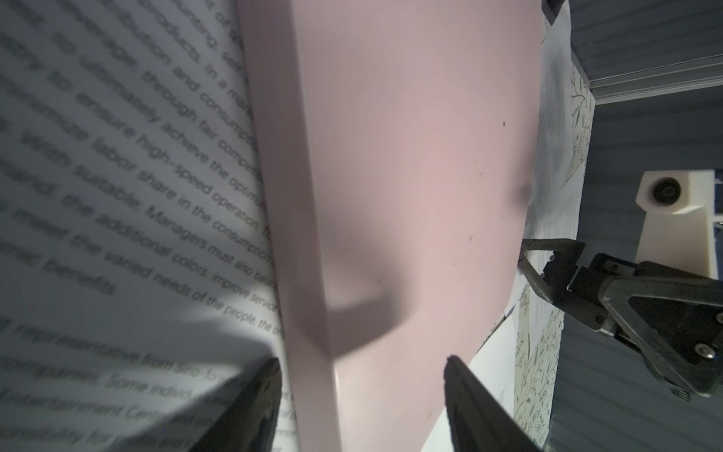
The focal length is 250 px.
(1) As seen in the photo, which lies farther from the camera: point 659,117 or point 323,100?
Solution: point 659,117
(2) Camera-to-point 188,41 range? Use inches.
Solution: 2.6
(3) Is it point 412,70 or point 587,39 that's farther from the camera?
Solution: point 587,39
(4) Looking at this photo, what's the depth of point 179,127? Use inches.
Solution: 2.6
(5) Next, the distance between point 659,117 and point 283,231. Use inches.
Solution: 28.8
(6) What distance separates point 283,231 from the camera? Use inches.
Solution: 3.2
